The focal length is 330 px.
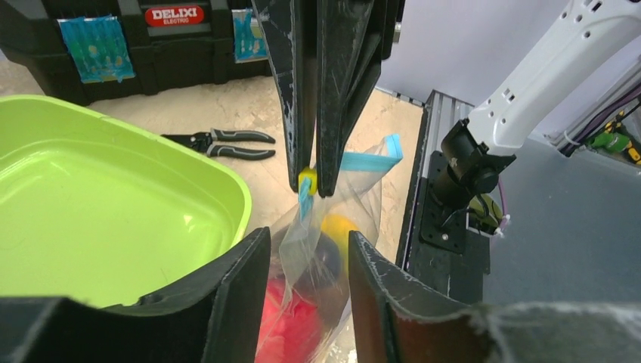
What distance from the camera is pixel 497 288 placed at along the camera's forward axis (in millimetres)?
464

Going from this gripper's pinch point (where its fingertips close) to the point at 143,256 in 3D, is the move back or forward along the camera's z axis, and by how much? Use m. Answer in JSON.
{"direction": "forward", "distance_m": 0.246}

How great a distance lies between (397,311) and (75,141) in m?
0.526

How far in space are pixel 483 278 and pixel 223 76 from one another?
21.30 inches

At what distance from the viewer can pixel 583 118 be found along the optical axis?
64.8 cm

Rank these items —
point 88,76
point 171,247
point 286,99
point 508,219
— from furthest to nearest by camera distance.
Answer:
point 508,219
point 88,76
point 171,247
point 286,99

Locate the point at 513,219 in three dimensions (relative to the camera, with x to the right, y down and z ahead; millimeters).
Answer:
(321, 63, 550)

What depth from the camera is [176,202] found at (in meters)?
0.446

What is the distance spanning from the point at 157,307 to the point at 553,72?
40.3 cm

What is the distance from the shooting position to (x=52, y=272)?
362 millimetres

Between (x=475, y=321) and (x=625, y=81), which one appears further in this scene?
(x=625, y=81)

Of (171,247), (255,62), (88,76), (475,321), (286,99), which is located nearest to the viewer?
(475,321)

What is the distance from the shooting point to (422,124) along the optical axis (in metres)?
0.668

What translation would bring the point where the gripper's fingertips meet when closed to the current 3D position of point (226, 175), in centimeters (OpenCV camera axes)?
(-11.3, -3.4, 25.0)

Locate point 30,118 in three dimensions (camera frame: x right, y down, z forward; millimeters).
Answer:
(-376, -82, 412)

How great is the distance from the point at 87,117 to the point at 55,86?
10.2cm

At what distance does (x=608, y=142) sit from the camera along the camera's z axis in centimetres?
71.9

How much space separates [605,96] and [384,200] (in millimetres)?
481

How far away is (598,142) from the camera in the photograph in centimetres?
71.9

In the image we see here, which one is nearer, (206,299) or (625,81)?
(206,299)

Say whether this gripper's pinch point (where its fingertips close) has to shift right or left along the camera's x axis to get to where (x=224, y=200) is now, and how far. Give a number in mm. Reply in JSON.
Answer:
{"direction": "left", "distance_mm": 125}

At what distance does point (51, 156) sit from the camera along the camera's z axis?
0.444 meters

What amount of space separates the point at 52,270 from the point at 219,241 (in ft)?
0.596

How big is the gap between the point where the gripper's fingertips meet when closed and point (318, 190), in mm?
22

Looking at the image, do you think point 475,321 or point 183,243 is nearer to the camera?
point 475,321

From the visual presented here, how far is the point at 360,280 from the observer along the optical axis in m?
0.100

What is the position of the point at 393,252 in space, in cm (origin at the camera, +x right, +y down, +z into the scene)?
(10.0, 10.2, 47.3)
